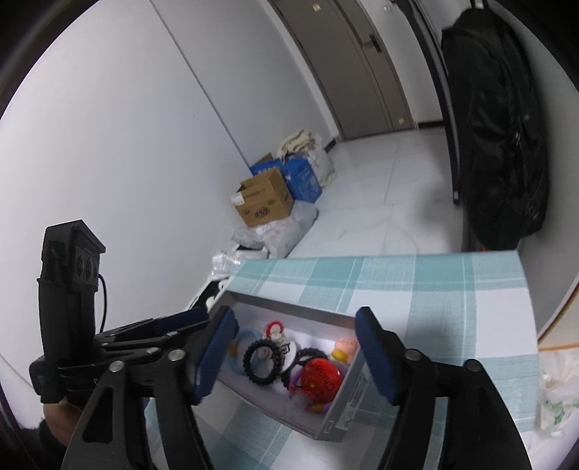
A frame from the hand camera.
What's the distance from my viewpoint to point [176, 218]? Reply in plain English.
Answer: From the viewpoint of this photo, point [176, 218] is 96.2 cm away.
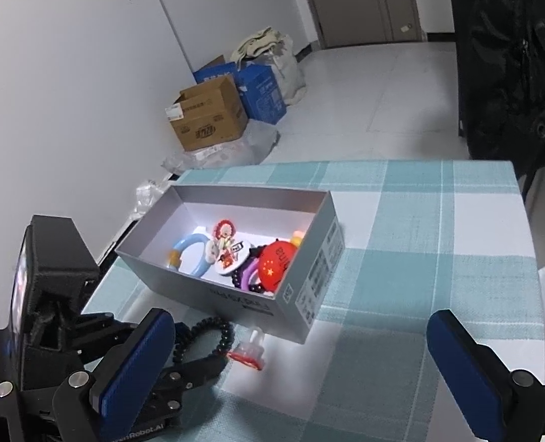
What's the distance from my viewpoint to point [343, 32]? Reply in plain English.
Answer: From the viewpoint of this photo, point [343, 32] is 214.0 cm away.
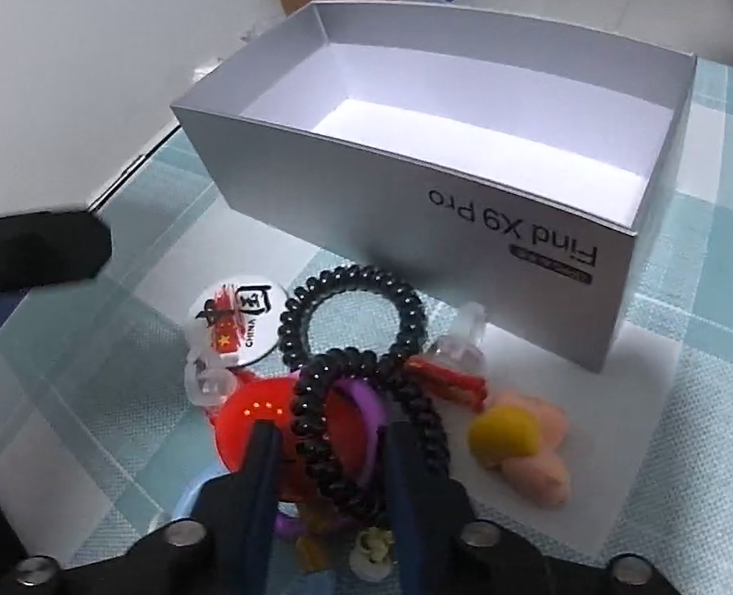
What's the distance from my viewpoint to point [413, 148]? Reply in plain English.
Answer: From the viewpoint of this photo, point [413, 148] is 22.7 cm away.
